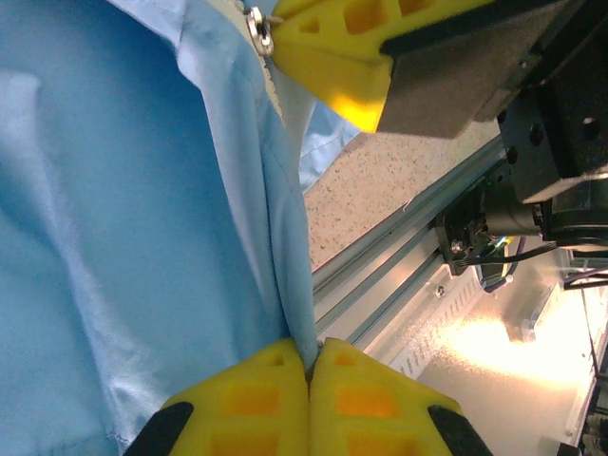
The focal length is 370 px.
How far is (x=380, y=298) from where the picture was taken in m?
0.31

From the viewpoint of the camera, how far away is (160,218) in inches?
6.95

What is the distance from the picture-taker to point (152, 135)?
0.568ft

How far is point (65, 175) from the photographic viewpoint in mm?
155

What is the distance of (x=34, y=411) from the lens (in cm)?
15.2

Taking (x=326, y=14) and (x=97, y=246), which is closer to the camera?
(x=326, y=14)

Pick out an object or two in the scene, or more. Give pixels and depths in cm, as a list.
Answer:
- slider [257, 27]: 9.5 cm

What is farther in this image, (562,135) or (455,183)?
(455,183)

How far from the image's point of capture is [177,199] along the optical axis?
0.592ft

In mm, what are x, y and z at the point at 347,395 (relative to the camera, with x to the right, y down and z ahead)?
(8, 32, 70)

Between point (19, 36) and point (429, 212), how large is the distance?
0.33 metres

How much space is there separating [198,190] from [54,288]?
0.07 meters

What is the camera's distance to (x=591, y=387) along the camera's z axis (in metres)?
0.75

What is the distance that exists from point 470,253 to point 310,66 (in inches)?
13.90

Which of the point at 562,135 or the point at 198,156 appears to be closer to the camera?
the point at 562,135

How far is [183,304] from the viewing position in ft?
0.60

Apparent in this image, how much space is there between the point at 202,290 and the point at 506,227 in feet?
1.11

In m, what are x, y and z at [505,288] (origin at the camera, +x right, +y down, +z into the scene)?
(0.267, 0.080, 0.485)
